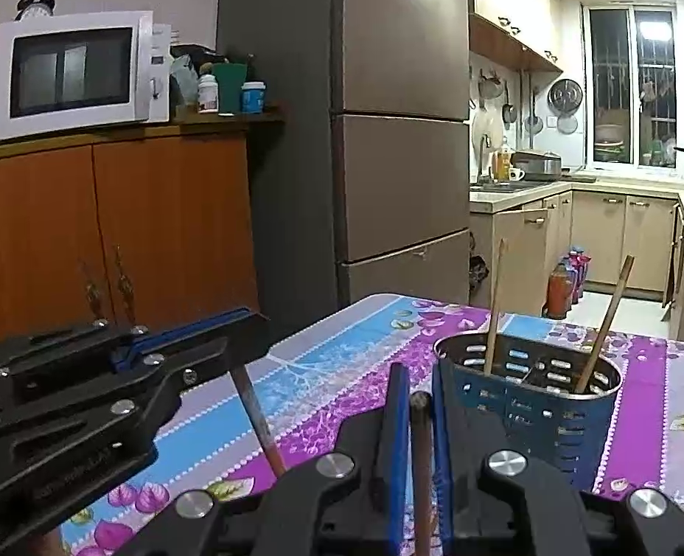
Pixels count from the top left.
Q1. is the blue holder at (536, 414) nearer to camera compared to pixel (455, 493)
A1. No.

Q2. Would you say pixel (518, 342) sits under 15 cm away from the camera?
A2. No.

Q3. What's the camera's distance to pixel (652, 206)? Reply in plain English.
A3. 243.3 cm or so.

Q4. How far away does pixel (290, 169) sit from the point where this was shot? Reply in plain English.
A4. Looks like 113.7 cm.

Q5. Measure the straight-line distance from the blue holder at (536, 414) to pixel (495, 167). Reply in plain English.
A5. The distance is about 286.5 cm.

